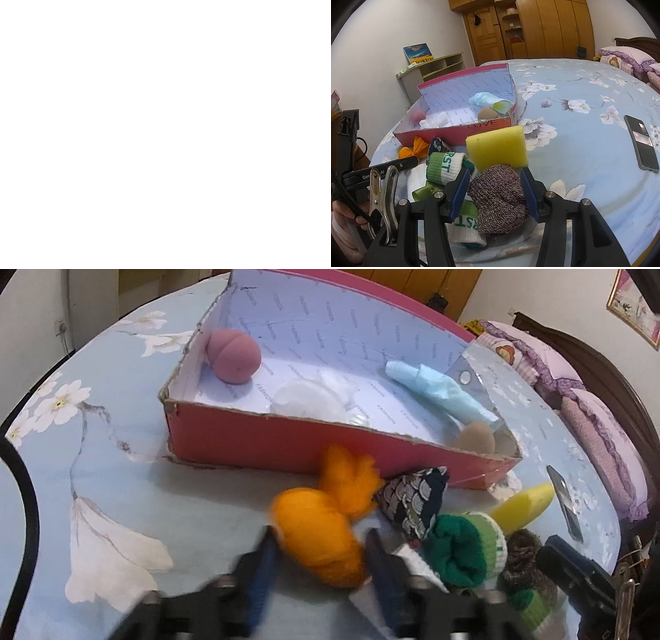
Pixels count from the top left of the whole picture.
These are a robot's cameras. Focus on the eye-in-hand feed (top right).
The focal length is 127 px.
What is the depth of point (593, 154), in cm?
14.4
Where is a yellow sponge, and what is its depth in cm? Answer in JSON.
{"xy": [497, 147], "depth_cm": 13.9}
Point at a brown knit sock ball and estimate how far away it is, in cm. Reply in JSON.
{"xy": [500, 201], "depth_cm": 10.6}
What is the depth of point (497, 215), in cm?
9.7
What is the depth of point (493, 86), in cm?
30.1
